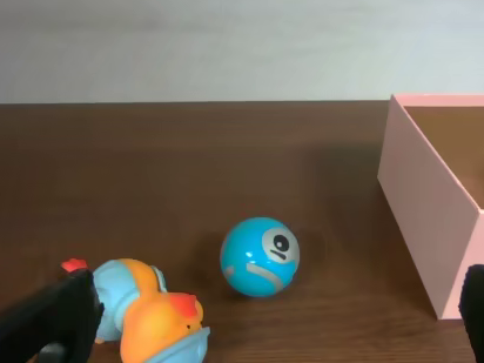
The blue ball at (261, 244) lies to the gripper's left.
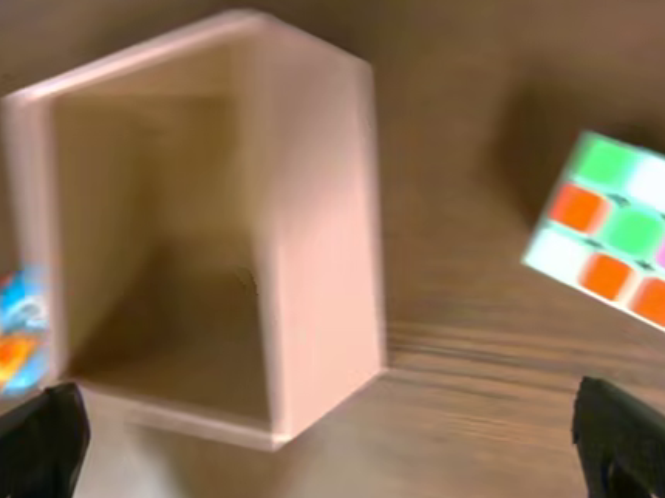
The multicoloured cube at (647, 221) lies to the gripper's right.
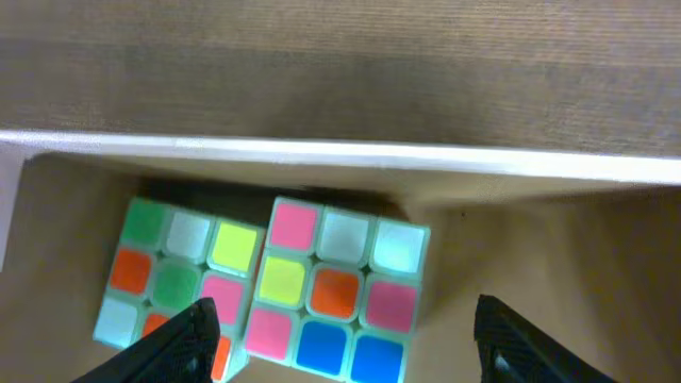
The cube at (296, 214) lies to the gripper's left.
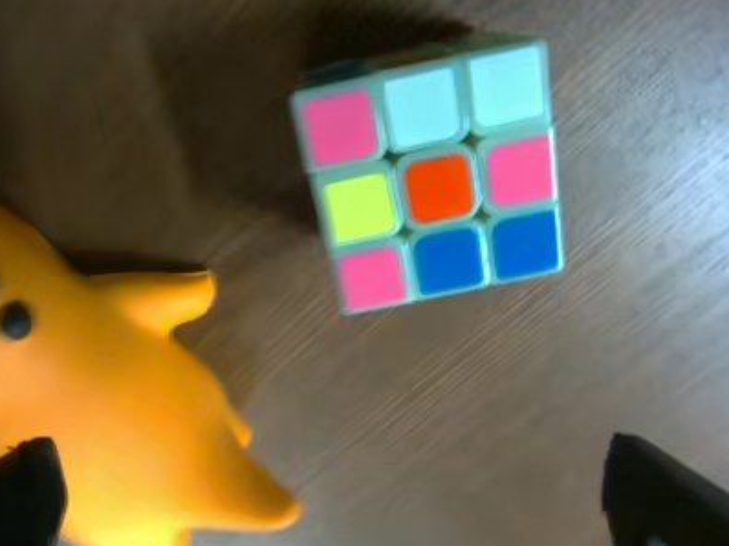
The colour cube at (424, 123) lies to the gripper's right.
